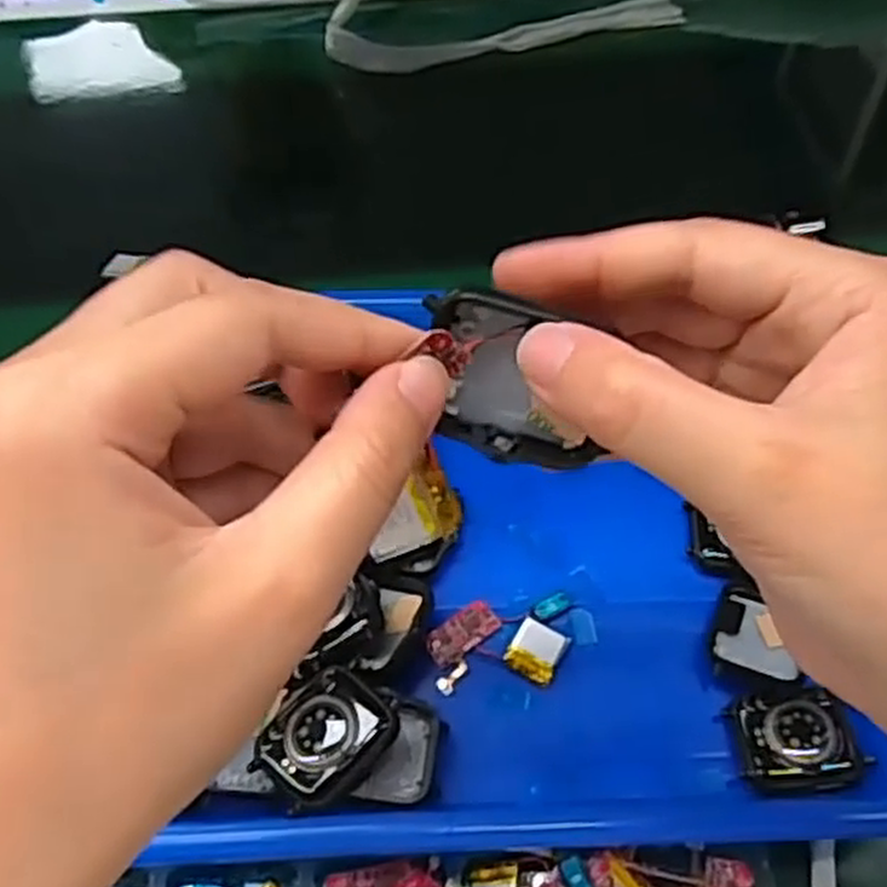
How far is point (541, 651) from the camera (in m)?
0.336
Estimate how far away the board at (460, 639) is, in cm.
34.3
